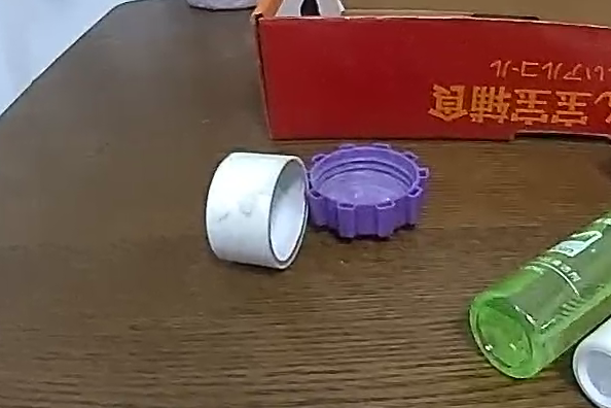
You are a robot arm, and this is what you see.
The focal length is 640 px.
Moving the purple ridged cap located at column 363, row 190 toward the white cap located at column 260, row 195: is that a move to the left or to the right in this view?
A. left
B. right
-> A. left
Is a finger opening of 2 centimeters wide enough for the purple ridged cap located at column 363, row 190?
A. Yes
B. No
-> B. No
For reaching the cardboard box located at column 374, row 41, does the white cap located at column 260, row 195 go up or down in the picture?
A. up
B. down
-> A. up
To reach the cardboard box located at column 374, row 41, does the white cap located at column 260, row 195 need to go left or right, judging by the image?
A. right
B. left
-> A. right
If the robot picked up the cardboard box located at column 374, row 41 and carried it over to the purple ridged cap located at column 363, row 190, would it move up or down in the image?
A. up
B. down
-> B. down
